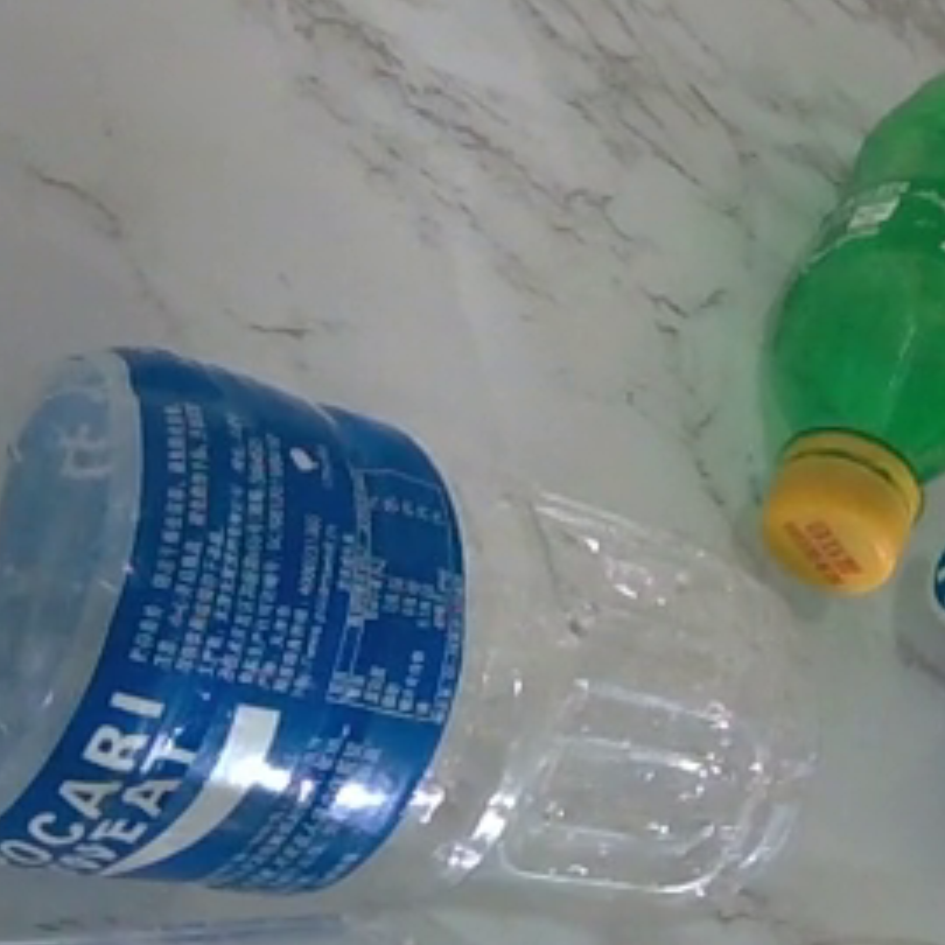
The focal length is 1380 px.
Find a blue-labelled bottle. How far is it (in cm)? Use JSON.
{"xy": [197, 621], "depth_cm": 14.8}
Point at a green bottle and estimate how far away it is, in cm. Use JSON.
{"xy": [911, 313], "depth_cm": 30.5}
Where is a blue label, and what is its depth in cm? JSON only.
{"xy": [250, 740], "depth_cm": 15.2}
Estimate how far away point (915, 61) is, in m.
0.462
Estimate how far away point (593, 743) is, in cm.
18.4
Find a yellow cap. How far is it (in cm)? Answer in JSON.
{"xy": [841, 505], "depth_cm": 27.8}
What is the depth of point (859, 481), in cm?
28.1
